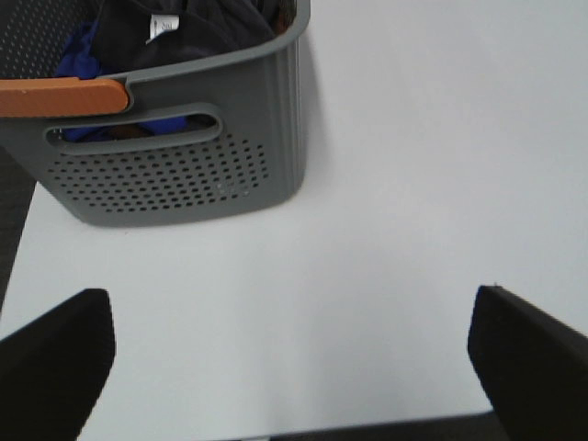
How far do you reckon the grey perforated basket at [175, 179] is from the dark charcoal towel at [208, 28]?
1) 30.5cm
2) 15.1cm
2) 15.1cm
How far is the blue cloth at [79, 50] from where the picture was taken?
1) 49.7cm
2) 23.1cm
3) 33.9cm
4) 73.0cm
1) 49.7cm
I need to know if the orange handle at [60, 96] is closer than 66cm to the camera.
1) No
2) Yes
2) Yes
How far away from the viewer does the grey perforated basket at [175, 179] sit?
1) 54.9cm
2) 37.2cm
2) 37.2cm
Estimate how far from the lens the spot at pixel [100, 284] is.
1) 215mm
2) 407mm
2) 407mm
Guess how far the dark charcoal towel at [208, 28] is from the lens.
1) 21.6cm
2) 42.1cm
2) 42.1cm
